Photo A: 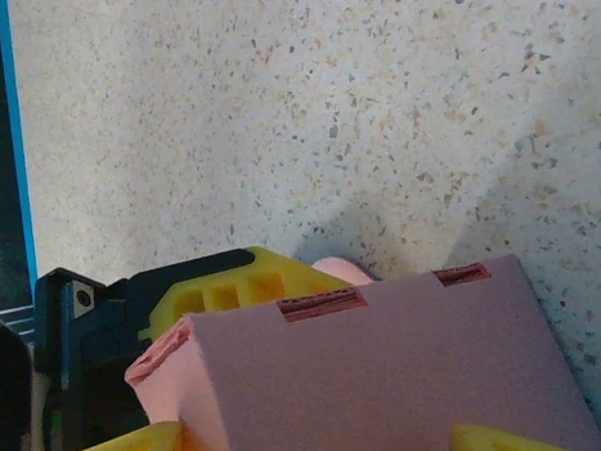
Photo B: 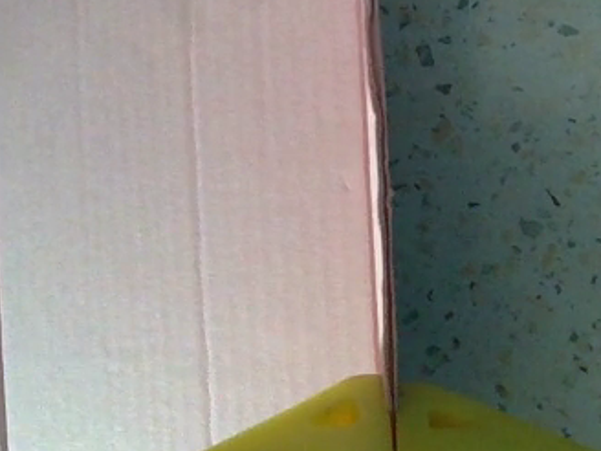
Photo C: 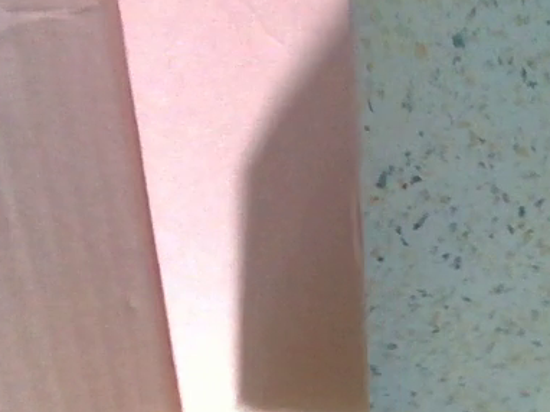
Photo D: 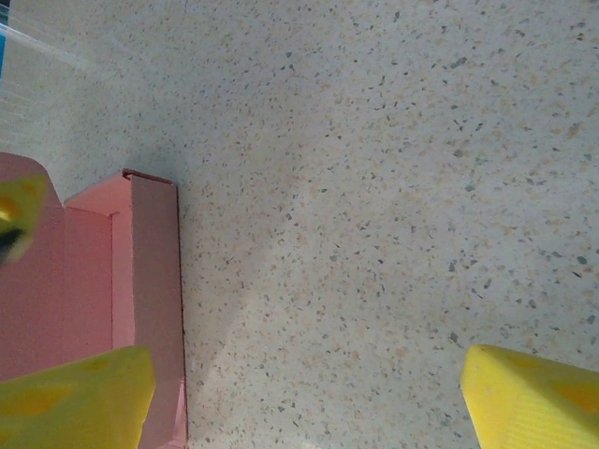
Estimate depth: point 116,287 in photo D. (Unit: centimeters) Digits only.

32.5

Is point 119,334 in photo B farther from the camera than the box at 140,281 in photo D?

no

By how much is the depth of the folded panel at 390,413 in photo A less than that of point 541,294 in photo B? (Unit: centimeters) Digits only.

4.6

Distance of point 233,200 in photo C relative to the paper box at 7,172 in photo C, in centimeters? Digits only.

3.7

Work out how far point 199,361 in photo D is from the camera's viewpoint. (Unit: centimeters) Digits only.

25.8

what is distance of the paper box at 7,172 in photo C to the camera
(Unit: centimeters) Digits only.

9.8

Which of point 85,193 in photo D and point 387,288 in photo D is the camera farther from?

point 85,193 in photo D

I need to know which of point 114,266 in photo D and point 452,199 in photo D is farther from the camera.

point 114,266 in photo D

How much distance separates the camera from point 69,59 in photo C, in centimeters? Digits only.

9.8

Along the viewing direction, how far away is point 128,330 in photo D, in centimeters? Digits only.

30.9

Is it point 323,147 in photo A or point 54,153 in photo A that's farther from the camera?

point 54,153 in photo A

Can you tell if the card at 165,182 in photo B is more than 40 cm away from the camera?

no

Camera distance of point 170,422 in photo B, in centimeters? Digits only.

15.4

